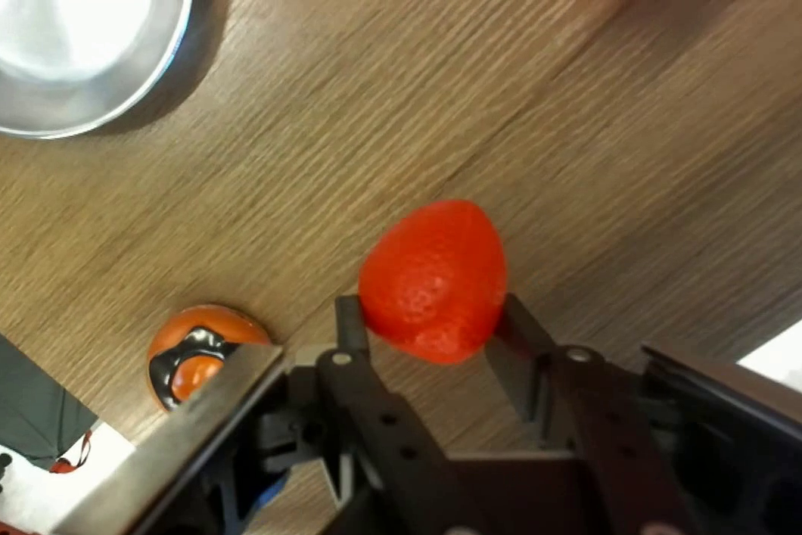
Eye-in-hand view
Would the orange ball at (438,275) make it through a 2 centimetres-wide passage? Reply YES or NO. NO.
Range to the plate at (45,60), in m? 0.235 metres.
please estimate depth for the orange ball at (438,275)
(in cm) 15.2 centimetres.
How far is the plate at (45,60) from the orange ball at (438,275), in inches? 7.6 inches.
